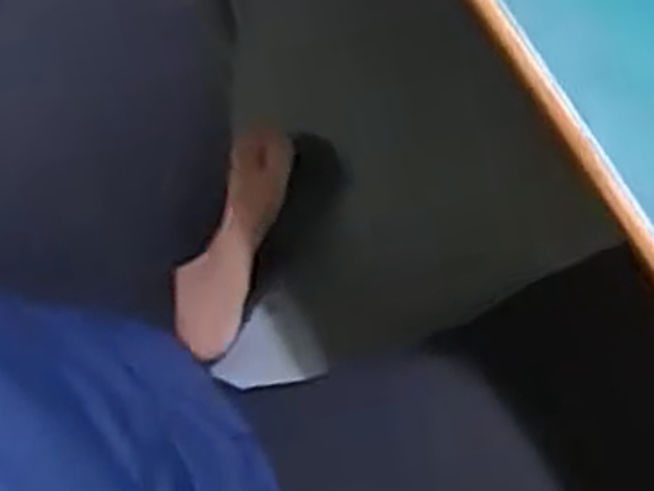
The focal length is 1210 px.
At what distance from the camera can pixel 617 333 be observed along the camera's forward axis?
0.649 meters

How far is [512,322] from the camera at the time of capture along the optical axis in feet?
2.239

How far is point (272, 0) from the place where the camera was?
122.1cm

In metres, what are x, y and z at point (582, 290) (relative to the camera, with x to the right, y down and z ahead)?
(0.143, 0.025, 0.675)

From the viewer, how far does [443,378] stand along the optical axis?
62.3cm

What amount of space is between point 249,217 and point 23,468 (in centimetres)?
73.3

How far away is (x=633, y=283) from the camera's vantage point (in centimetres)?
66.3

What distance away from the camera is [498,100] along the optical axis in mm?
1207

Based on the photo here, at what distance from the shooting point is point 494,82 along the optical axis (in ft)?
3.954

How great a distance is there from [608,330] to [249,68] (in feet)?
2.220

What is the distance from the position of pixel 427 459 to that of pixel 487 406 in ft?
0.130

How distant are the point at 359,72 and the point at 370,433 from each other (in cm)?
67.2

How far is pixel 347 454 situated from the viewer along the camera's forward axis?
0.612m

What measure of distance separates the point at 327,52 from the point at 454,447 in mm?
698

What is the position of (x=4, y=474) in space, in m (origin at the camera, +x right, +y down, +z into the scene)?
(-0.084, 0.059, 0.328)

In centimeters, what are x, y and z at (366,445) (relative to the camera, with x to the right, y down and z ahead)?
(2.0, 9.9, 61.2)

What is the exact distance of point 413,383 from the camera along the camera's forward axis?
2.052 ft
